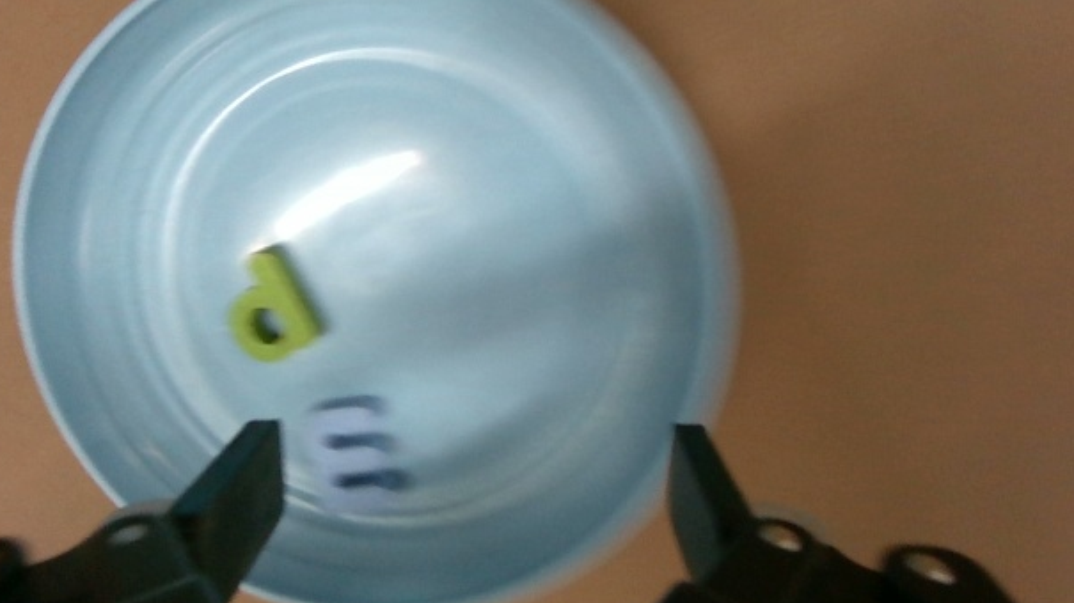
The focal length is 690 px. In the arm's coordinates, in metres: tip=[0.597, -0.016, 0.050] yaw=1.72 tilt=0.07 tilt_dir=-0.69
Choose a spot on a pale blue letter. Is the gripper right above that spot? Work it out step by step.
Pale blue letter: pixel (354, 449)
Going straight down, the gripper lands at: (494, 380)
Error right in the picture ≈ -0.046 m
Error up in the picture ≈ -0.022 m
Picture right, in the arm's axes = (cos(yaw), sin(yaw)) = (cos(1.72), sin(1.72)) = (-0.149, 0.989)
Picture up, in the arm's axes = (-sin(yaw), cos(yaw)) = (-0.989, -0.149)
Move = error right × picture right + error up × picture up = -0.046 × (-0.149, 0.989) + (-0.022) × (-0.989, -0.149) = (0.029, -0.042) m
Goal = tip + move = (0.597, -0.016) + (0.029, -0.042) = (0.626, -0.058) m
Distance to move = √(0.029² + (-0.042)²) = 0.051 m
Lined up (within 0.02 m)? 0.051 ≥ 0.02, so no
